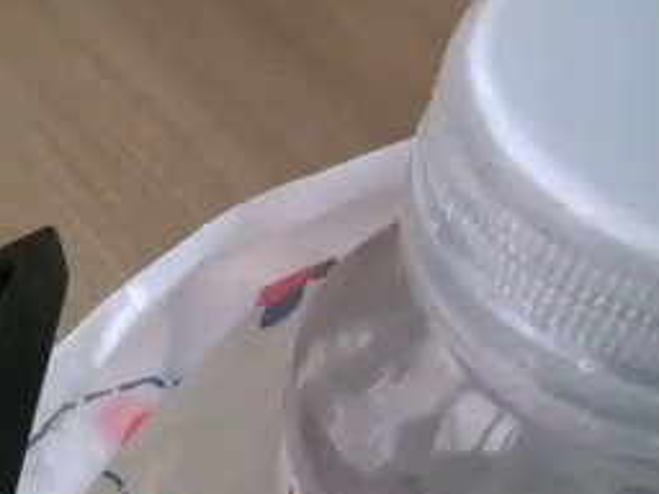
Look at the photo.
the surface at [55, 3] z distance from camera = 0.39 m
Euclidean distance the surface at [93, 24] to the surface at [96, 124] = 0.07 m
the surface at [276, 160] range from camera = 0.34 m
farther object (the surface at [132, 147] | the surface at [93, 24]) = the surface at [93, 24]
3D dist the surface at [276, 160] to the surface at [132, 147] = 0.06 m
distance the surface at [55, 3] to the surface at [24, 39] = 0.03 m
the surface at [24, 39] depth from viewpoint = 0.37 m
